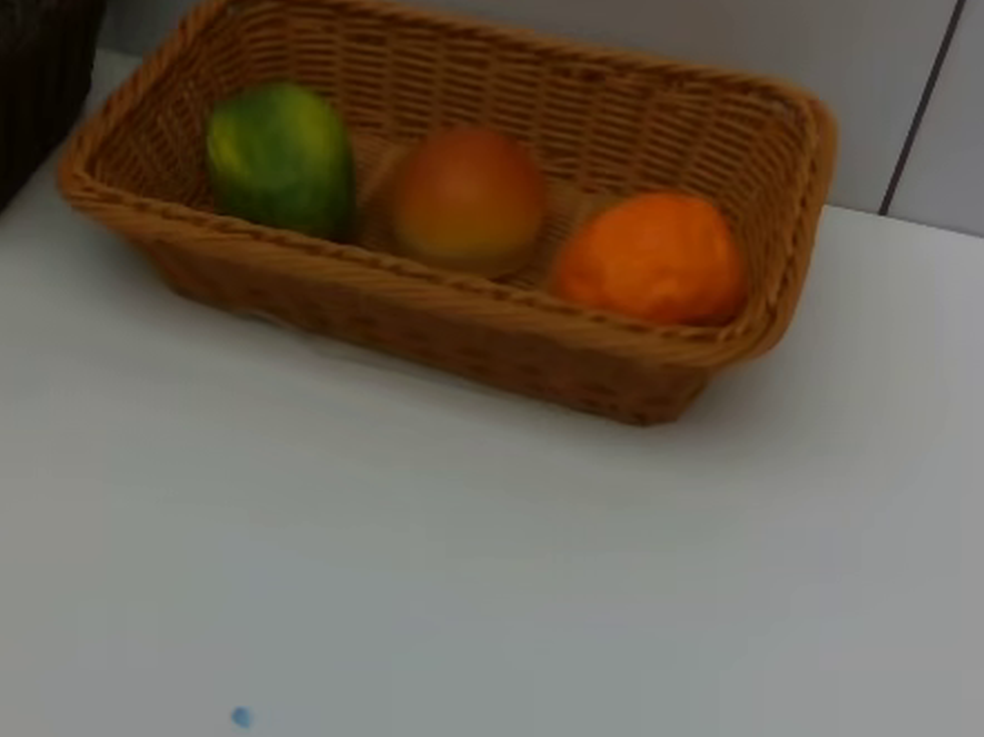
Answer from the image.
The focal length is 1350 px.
The light basket, length end to end?

approx. 0.28 m

Say the depth of the light basket.

approx. 0.52 m

